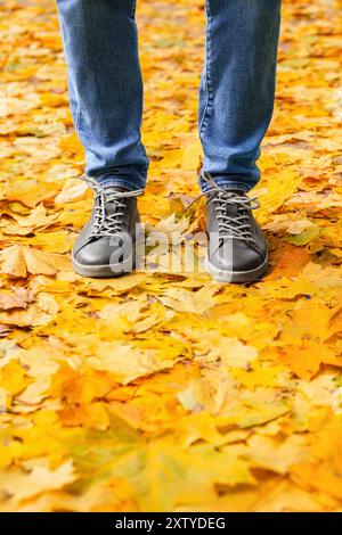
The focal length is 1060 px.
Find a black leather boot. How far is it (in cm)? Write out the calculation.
Location: (234, 237)
Edge pixels: (210, 177), (243, 281)
Size in the image = √((243 - 210)² + (281 - 177)²) = 109 px
Actual size ≈ 18.9 cm
Distance from the camera = focal length × actual size / size in the image = 1060 × 18.9 / 109 = 183.8 cm
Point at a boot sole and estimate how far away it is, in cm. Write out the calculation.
Location: (108, 268)
Edge pixels: (78, 273), (136, 258)
Size in the image = √((136 - 78)² + (273 - 258)²) = 60 px
Actual size ≈ 10.3 cm
Distance from the camera = focal length × actual size / size in the image = 1060 × 10.3 / 60 = 182.0 cm
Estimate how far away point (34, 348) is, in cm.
162.6
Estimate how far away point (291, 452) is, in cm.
142.7
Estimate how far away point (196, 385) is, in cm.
153.8
